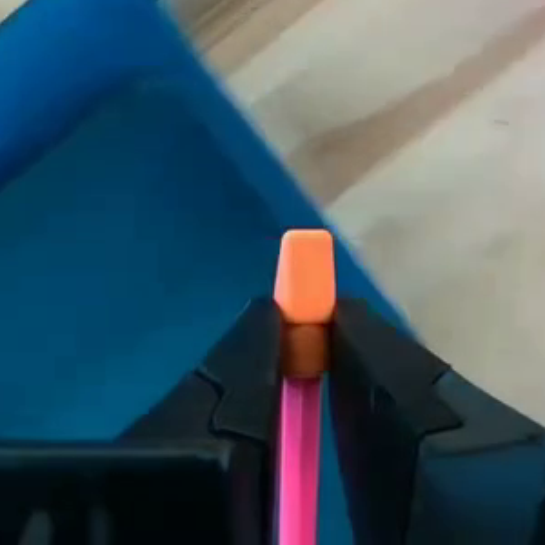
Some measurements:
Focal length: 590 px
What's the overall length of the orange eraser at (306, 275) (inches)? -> 0.7 in
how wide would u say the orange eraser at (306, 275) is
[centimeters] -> 1.0 cm
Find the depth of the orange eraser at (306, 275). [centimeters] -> 10.1 cm
